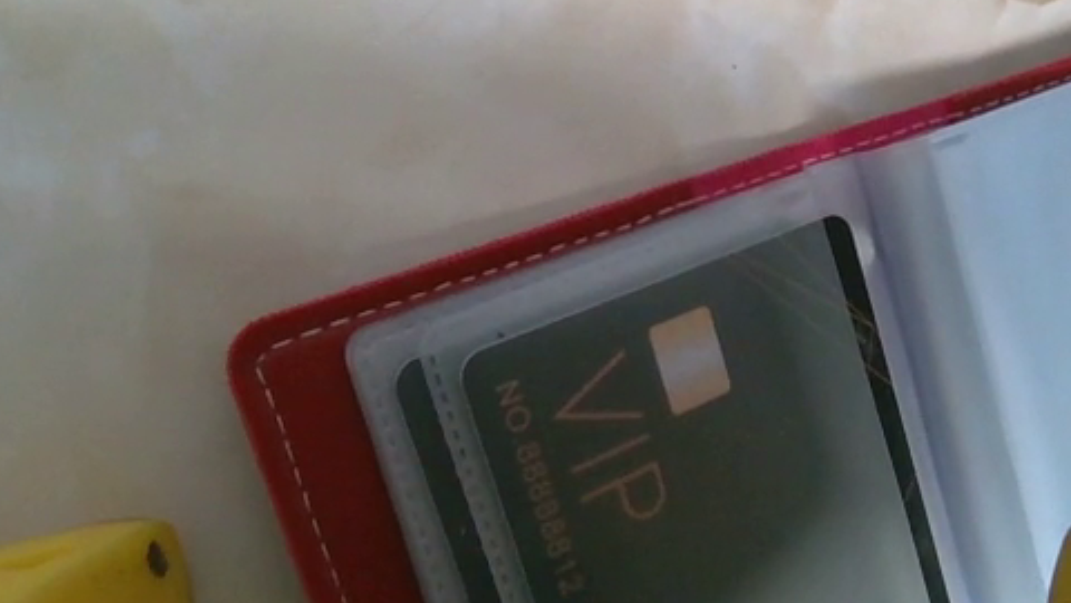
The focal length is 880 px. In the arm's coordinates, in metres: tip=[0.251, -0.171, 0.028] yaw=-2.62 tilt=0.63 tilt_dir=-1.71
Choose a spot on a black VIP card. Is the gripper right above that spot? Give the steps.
Black VIP card: at (697, 450)
Spot straight below the gripper: (602, 548)
Offset right in the picture: about 0.013 m
Offset up in the picture: about 0.010 m
Picture right, in the arm's axes = (cos(yaw), sin(yaw)) = (cos(-2.62), sin(-2.62)) = (-0.867, -0.498)
Picture up, in the arm's axes = (-sin(yaw), cos(yaw)) = (0.498, -0.867)
Move = offset right * picture right + offset up * picture up = 0.013 * (-0.867, -0.498) + 0.010 * (0.498, -0.867) = (-0.006, -0.015) m
Goal = tip + move = (0.251, -0.171) + (-0.006, -0.015) = (0.245, -0.186) m
Distance to move = sqrt((-0.006)^2 + (-0.015)^2) = 0.016 m
Lined up (within 0.02 m)? 0.016 < 0.02, so yes
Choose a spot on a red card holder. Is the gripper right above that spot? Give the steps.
Red card holder: at (295, 394)
Spot straight below the gripper: (602, 548)
Offset right in the picture: about -0.032 m
Offset up in the picture: about 0.018 m
Picture right, in the arm's axes = (cos(yaw), sin(yaw)) = (cos(-2.62), sin(-2.62)) = (-0.867, -0.498)
Picture up, in the arm's axes = (-sin(yaw), cos(yaw)) = (0.498, -0.867)
Move = offset right * picture right + offset up * picture up = -0.032 * (-0.867, -0.498) + 0.018 * (0.498, -0.867) = (0.037, 0.000) m
Goal = tip + move = (0.251, -0.171) + (0.037, 0.000) = (0.288, -0.171) m
Distance to move = sqrt(0.037^2 + 0.000^2) = 0.037 m
Lined up (within 0.02 m)? 0.037 >= 0.02, so no
